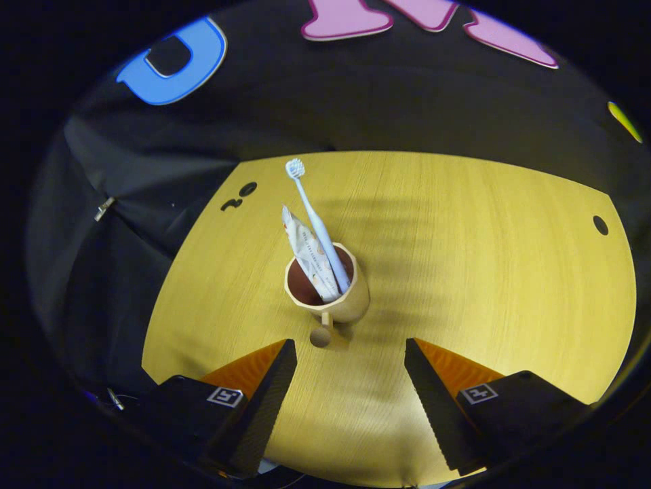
How far does the camera sit from the spot at pixel [264, 125]? I need it in centimetres. Answer: 41.5 cm
Depth of the spot at pixel [298, 344] from the viewer? I need it in centimetres. Answer: 29.1 cm
What is the depth value of the spot at pixel [292, 362]? I need it in centimetres. Answer: 13.0 cm
Say whether the spot at pixel [487, 154] is located less than 20 cm from the camera that shot this. Answer yes or no. Answer: no
